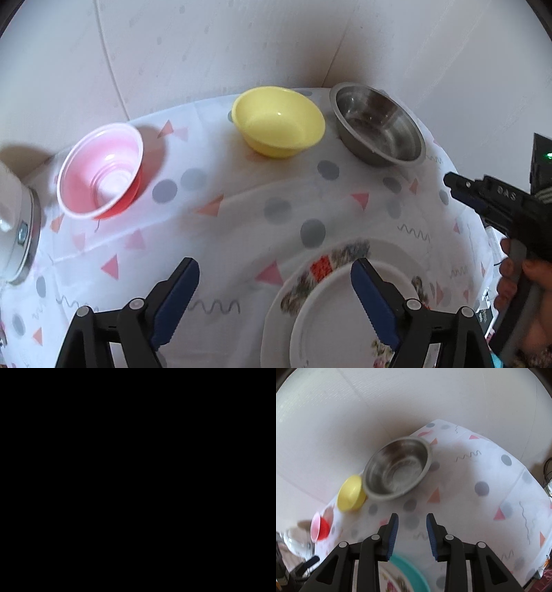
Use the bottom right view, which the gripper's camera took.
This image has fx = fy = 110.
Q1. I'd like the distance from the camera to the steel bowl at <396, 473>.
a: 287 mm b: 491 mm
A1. a

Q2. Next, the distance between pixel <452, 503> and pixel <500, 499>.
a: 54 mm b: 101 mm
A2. b

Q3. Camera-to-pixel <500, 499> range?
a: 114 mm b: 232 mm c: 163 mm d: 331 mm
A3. c

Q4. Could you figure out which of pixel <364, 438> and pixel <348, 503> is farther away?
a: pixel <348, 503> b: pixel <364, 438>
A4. b

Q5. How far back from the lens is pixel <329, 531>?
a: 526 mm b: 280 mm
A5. b

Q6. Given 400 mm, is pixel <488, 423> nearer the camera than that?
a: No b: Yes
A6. a

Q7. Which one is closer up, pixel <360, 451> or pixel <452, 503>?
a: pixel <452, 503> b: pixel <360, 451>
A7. a

